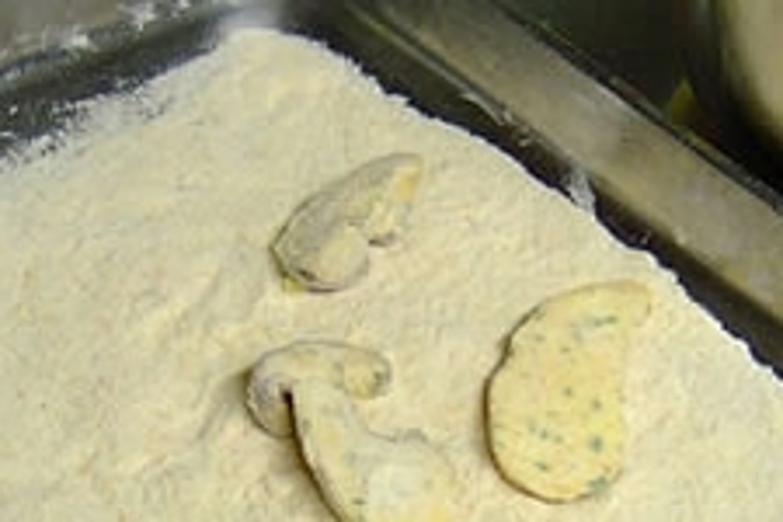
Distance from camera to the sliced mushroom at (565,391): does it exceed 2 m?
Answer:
No.
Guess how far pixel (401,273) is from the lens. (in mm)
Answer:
942
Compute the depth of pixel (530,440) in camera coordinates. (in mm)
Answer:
876
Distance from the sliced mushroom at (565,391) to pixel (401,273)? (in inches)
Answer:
3.4
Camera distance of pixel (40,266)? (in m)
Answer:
0.929
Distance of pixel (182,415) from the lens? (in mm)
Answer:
885
